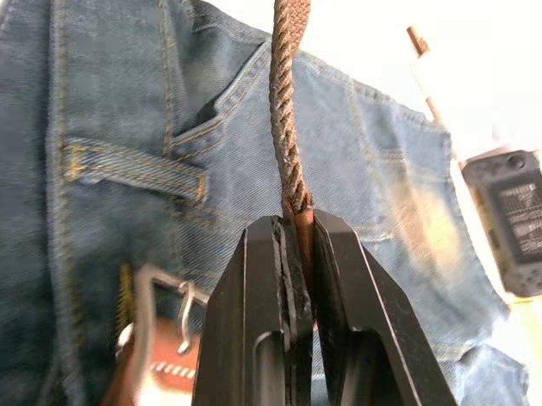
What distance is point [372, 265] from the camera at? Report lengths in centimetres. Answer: 7.2
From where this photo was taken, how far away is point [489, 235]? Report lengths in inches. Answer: 16.9
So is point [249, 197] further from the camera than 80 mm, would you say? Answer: yep
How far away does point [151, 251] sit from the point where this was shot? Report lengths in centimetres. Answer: 13.2
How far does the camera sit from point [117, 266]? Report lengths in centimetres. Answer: 12.1
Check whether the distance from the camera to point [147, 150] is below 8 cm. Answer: nope
